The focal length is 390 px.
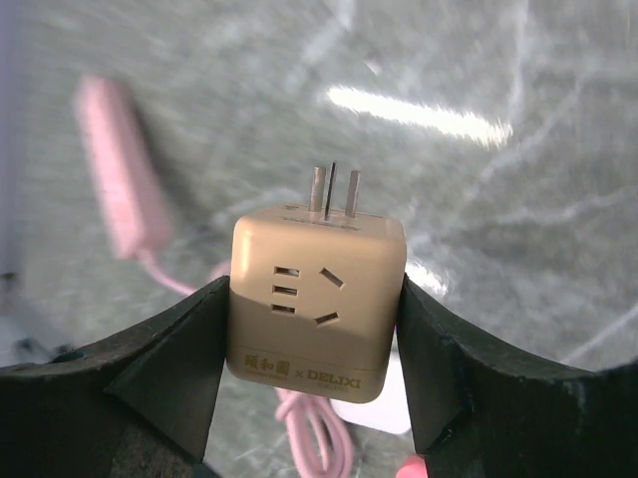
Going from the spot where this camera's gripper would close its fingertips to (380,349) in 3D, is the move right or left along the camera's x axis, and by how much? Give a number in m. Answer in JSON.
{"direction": "right", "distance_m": 0.023}

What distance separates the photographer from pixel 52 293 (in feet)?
1.792

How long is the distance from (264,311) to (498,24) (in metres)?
0.209

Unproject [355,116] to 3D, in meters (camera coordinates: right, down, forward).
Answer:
(0.020, -0.084, 0.274)

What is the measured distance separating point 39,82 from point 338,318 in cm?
56.3

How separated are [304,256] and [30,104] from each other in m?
0.573

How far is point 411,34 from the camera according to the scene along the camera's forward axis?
0.247m

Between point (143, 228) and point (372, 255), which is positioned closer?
point (372, 255)

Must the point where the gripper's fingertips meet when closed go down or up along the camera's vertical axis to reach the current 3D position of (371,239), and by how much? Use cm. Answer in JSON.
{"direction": "up", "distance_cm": 1.8}

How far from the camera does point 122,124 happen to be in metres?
0.363

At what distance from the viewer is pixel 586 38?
0.660ft

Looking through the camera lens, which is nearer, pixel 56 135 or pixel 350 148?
pixel 350 148

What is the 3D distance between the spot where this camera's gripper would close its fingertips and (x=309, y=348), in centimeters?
2.9

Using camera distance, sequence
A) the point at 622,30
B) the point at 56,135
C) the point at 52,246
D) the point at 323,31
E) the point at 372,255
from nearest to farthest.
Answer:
the point at 372,255
the point at 622,30
the point at 323,31
the point at 56,135
the point at 52,246

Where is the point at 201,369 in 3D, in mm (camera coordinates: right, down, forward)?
(-36, 39, 114)

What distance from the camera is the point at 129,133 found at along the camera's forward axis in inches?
14.23

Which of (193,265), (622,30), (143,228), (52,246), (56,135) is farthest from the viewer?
(52,246)

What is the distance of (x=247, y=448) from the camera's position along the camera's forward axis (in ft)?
1.235

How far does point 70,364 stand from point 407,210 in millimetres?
222

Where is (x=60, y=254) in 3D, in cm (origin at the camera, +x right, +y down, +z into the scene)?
(-35.6, 2.3, 51.9)

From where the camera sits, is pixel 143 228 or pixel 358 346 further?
pixel 143 228

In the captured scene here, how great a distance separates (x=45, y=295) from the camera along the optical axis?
0.558m

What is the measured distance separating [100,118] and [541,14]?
14.35 inches

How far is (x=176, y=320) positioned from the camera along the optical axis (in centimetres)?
10.0

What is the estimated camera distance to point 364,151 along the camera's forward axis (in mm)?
274

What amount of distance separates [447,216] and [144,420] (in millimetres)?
211

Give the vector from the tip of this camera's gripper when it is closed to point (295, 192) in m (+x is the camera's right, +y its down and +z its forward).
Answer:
(-0.019, -0.053, 0.159)
